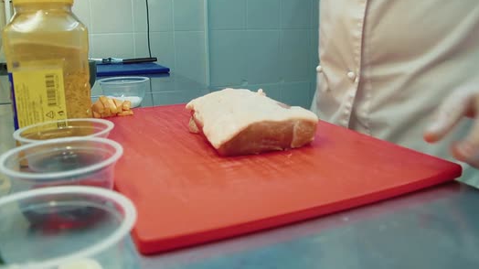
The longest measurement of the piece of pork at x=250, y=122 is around 18.7 centimeters.
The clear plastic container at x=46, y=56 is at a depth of 101.0 centimeters.
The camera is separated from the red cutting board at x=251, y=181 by 94.6 centimeters.
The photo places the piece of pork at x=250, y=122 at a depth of 104.0 centimeters.
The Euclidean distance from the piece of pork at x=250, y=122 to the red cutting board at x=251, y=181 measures 12.2 centimeters.
